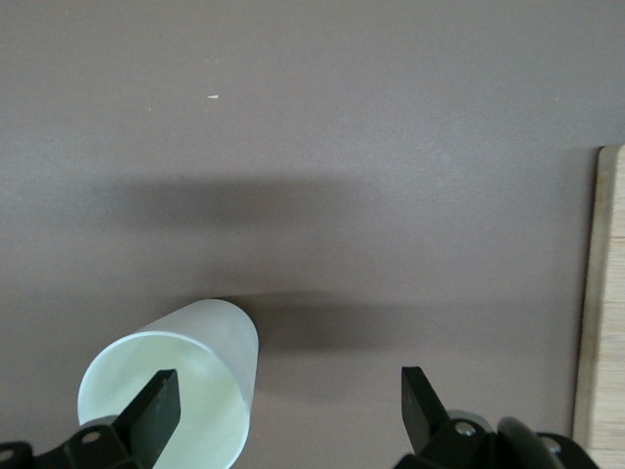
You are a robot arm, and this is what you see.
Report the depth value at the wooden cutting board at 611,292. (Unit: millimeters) 215 millimeters
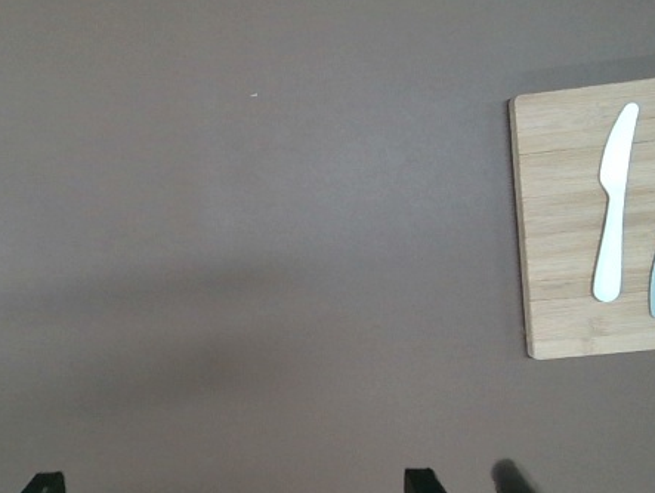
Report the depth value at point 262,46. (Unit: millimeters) 528 millimeters
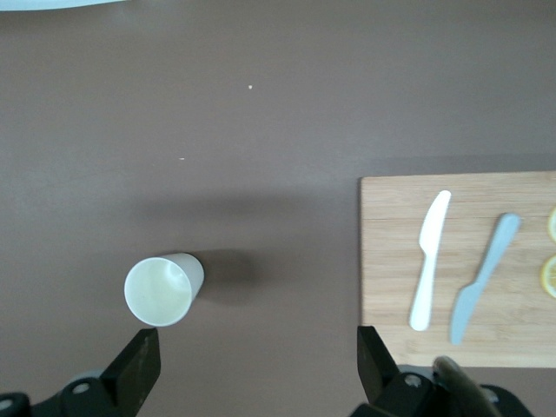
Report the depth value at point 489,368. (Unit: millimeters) 422 millimeters
